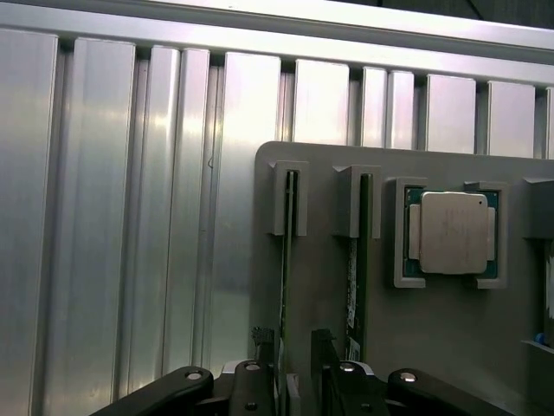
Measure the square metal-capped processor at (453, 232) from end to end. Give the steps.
Actual size ≈ 4.3 cm
Endpoints: (452, 274), (454, 193)
Size in the image = √((454 − 452)² + (274 − 193)²) = 81 px
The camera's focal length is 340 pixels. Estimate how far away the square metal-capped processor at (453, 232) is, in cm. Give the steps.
Depth = focal length × actual size / size in the image = 340 × 4.3 / 81 = 18.0 cm
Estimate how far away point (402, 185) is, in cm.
17.9
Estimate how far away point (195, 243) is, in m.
0.184
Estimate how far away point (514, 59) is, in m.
0.213
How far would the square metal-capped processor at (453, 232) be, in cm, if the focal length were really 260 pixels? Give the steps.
Depth = focal length × actual size / size in the image = 260 × 4.3 / 81 = 13.8 cm
